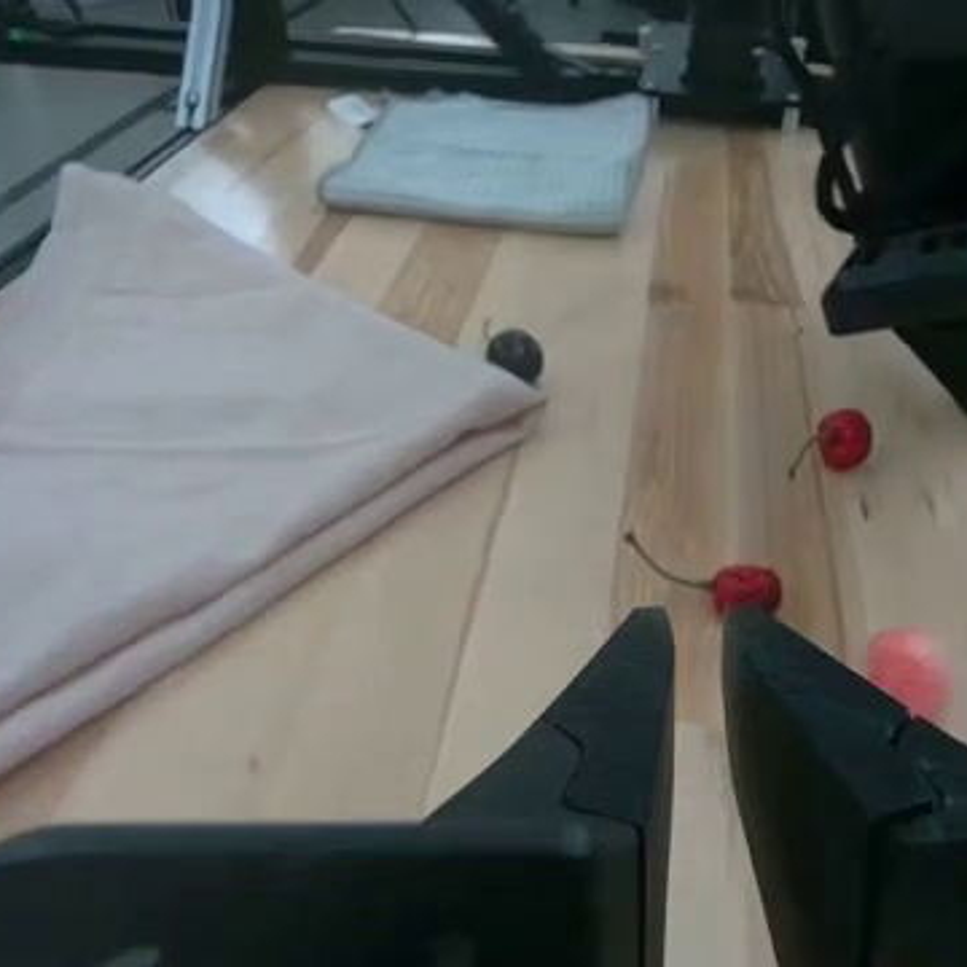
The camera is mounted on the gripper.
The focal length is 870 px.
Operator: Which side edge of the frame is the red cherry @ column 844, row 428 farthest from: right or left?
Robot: left
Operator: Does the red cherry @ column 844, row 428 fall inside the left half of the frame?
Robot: no
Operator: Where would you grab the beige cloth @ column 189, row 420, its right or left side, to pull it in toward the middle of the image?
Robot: right
